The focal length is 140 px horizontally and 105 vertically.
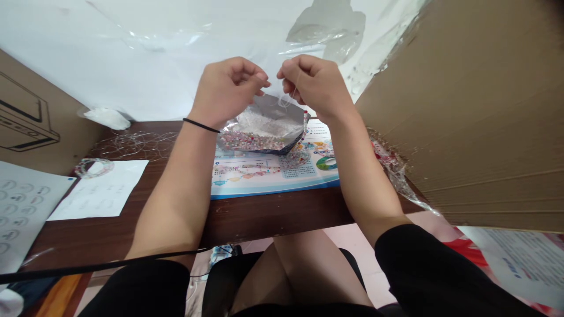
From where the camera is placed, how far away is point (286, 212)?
273mm

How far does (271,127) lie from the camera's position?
0.382 m

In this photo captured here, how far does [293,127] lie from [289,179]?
180 mm

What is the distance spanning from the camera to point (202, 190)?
0.636ft

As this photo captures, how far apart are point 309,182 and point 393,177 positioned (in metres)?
0.213

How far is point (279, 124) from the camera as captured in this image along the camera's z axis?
1.218 feet

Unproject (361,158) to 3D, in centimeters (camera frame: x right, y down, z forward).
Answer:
(11.3, -0.1, 19.6)

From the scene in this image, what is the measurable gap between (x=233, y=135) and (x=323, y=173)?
26.2 cm

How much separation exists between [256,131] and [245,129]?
31mm

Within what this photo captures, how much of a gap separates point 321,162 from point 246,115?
25.9 cm

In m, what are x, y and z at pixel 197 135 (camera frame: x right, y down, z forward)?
(-0.094, -0.036, 0.159)

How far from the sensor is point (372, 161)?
0.199m

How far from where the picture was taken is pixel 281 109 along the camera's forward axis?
352 mm

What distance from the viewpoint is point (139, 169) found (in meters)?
0.285

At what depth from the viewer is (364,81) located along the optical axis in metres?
0.356

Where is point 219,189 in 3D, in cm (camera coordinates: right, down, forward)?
(-12.6, 8.2, 29.0)

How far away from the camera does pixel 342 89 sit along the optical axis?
0.163 meters
